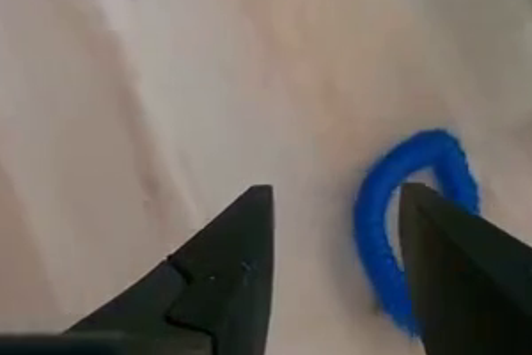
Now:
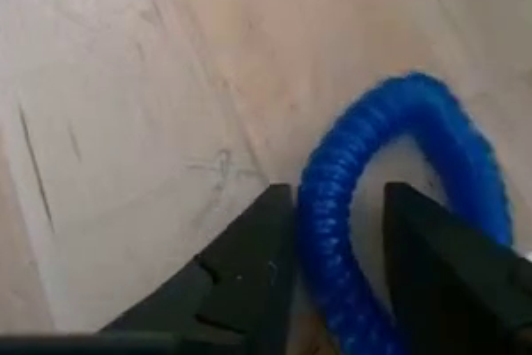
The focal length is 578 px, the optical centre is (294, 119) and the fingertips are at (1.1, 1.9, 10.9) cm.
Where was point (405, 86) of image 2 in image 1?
[428, 140]
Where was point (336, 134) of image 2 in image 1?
[377, 172]
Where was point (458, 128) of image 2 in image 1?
[462, 170]
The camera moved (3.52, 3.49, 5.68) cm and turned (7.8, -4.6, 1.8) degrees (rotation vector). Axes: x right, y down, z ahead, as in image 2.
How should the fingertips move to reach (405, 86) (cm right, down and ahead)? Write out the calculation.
Match in image 1: (428, 140)
Lens distortion: small
With the camera's turn undone = (428, 140) rotated by (-7.8, 4.6, -1.8) degrees = (482, 216)
Parallax in y = 216 - 86 = 130 px
Pixels from centre = 216 - 119 = 97 px
Depth = (focal length * move down - pixels from centre * move ahead) / parallax = (578 * 3.49 - 97 * 5.68) / 130 = (2017.22 - 550.96) / 130 = 1466.26 / 130 = 11.3 cm
Right of the camera = (x - centre x) * depth / focal length = (405 - 294) * 11.3 / 578 = 2.2 cm
Down from the camera = (y - centre y) * depth / focal length = (86 - 119) * 11.3 / 578 = -0.6 cm
From the fingertips = (right, down, depth) - fingertips = (2.2, -0.6, 11.3) - (1.1, 1.9, 10.9) = (1.1, -2.5, 0.4) cm
Between the fingers? no
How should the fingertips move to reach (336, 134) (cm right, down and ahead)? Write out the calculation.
Match in image 1: (377, 172)
Lens distortion: small
With the camera's turn undone = (377, 172) rotated by (-7.8, 4.6, -1.8) degrees = (430, 251)
Parallax in y = 251 - 134 = 117 px
Pixels from centre = 251 - 119 = 132 px
Depth = (focal length * move down - pixels from centre * move ahead) / parallax = (578 * 3.49 - 132 * 5.68) / 117 = (2017.22 - 749.76) / 117 = 1267.46 / 117 = 10.8 cm
Right of the camera = (x - centre x) * depth / focal length = (336 - 294) * 10.8 / 578 = 0.8 cm
Down from the camera = (y - centre y) * depth / focal length = (134 - 119) * 10.8 / 578 = 0.3 cm
From the fingertips = (right, down, depth) - fingertips = (0.8, 0.3, 10.8) - (1.1, 1.9, 10.9) = (-0.3, -1.6, -0.1) cm
Between the fingers? maybe
